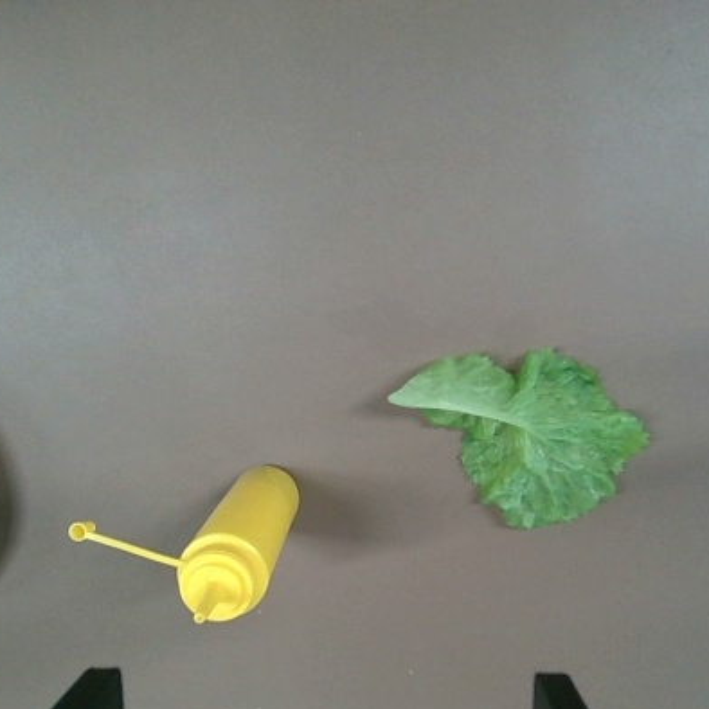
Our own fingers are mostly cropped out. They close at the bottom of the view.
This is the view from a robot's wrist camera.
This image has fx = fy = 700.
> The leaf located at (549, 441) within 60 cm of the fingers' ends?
yes
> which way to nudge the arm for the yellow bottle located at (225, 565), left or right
left
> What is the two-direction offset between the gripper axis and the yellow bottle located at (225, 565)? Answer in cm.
6.6 cm to the left and 2.9 cm down
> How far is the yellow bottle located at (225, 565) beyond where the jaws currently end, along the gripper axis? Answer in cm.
~18.8 cm
